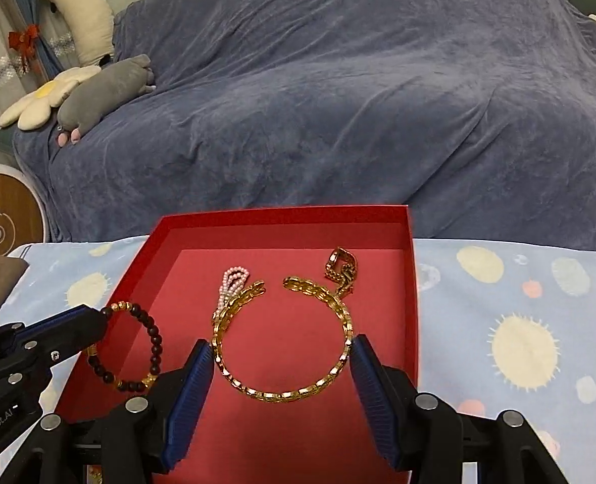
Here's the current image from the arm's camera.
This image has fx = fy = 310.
**Tell me the distance from the viewpoint to point column 324, row 410.**
That's 182 mm.

**Depth estimate for point column 118, row 193, please.**
Roughly 839 mm from the viewpoint.

**depth of point column 337, row 334**
It's roughly 222 mm from the lens.

**Estimate the camera's range to point column 98, row 167.**
Depth: 805 mm.

**Need the farther of point column 136, row 19 and point column 517, row 389 from the camera.**
Probably point column 136, row 19.

**Report the depth value at point column 184, row 482.**
153 mm, roughly.

